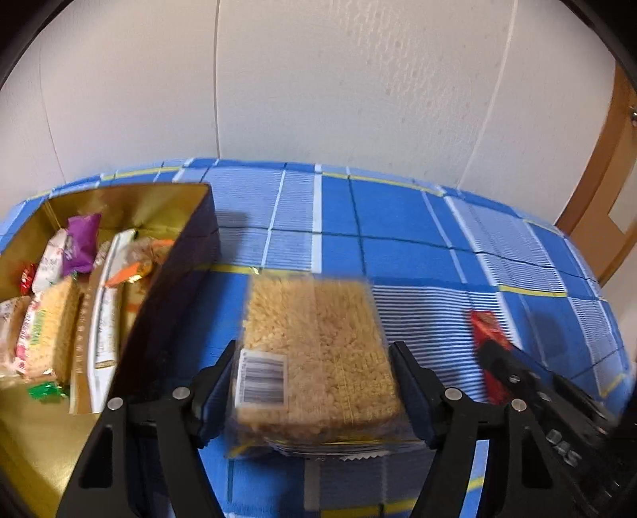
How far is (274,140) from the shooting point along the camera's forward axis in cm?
30.1

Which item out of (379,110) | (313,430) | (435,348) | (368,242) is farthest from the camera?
(379,110)

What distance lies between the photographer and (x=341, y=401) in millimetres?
84

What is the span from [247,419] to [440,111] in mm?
394

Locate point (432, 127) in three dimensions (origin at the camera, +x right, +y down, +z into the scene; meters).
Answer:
(0.169, -0.217, 0.276)

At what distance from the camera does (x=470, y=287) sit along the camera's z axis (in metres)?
0.187

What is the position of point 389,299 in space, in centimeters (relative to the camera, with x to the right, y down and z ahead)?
(5.3, 1.6, 17.1)

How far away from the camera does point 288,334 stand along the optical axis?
4.23 inches

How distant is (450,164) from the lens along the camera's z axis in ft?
1.048

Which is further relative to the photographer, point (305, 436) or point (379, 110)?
point (379, 110)

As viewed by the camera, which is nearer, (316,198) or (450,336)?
(450,336)

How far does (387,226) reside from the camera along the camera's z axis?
0.225m

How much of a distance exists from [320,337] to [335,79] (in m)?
0.306

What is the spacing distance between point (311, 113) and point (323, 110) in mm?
16

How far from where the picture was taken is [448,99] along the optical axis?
23.7 centimetres

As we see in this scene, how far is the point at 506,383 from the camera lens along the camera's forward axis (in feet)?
0.329

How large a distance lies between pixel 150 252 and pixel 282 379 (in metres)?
0.127

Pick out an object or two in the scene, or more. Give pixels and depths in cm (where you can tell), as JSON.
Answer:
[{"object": "purple packet", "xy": [81, 243]}, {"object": "red packet", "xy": [483, 325], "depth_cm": 14.0}, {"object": "gold-lined dark box", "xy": [131, 189], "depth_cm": 15.7}]
